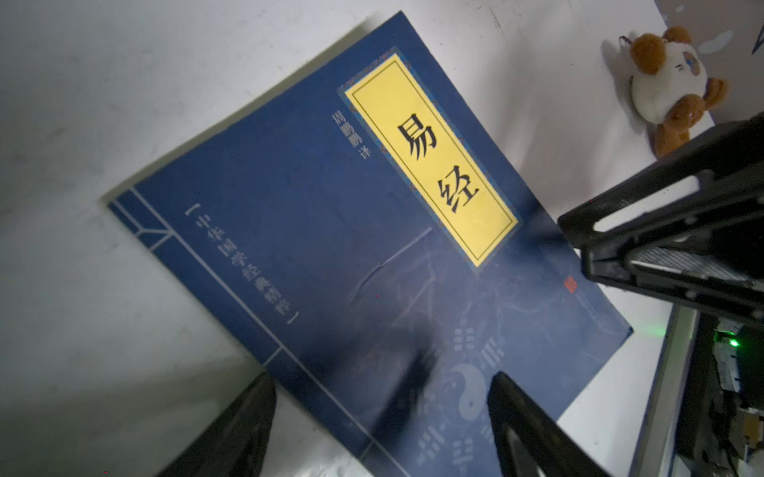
Input: how far do I still have to push forward to be even with the navy book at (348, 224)
A rough figure will do. Write numbers in words.
Output: three centimetres
Input: Should the arm shift up or down, in the image from its camera, to be aimed at the small plush toy?
Output: up
Input: Which way and how far, horizontally and vertically, to line the fingers up with the navy book? A rough figure will do. Write numbers in words.
Output: left: one centimetre; up: four centimetres
Input: How far must the jaws travel forward to reach the level of the small plush toy? A rough figure will do. Write numbers in words.
Output: seventeen centimetres
